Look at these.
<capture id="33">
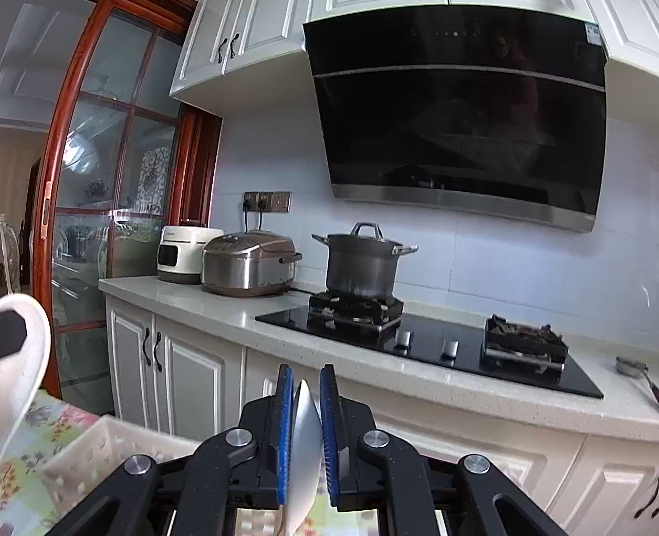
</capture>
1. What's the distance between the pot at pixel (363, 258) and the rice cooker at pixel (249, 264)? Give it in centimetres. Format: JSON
{"value_cm": 39}
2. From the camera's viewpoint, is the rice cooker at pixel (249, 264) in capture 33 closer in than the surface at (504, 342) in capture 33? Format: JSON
{"value": false}
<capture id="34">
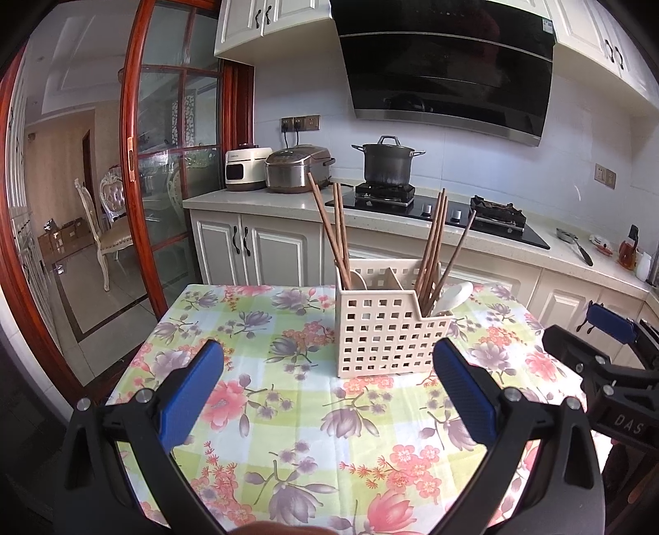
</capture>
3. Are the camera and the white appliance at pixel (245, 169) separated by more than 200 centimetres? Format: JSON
{"value": false}
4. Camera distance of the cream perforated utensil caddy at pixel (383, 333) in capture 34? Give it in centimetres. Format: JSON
{"value_cm": 30}
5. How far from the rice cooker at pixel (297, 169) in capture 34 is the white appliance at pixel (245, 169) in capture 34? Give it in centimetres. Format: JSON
{"value_cm": 30}
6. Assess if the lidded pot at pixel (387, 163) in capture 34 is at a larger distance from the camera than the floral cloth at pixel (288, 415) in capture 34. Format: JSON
{"value": true}
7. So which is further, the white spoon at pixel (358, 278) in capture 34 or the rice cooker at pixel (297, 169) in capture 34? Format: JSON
{"value": "rice cooker"}
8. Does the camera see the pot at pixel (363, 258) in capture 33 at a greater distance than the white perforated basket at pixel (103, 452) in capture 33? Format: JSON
{"value": true}
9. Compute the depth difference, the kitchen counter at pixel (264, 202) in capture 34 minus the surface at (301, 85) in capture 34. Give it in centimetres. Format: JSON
{"value_cm": -23}
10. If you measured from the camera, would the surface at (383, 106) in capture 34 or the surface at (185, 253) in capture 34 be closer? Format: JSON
{"value": "surface at (383, 106) in capture 34"}
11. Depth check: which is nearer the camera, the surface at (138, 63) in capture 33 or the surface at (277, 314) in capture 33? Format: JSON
{"value": "surface at (277, 314) in capture 33"}
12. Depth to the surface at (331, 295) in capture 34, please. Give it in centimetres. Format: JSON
{"value_cm": 53}
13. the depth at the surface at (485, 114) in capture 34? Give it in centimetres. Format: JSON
{"value_cm": 79}
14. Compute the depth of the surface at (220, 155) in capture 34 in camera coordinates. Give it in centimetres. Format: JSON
{"value_cm": 143}
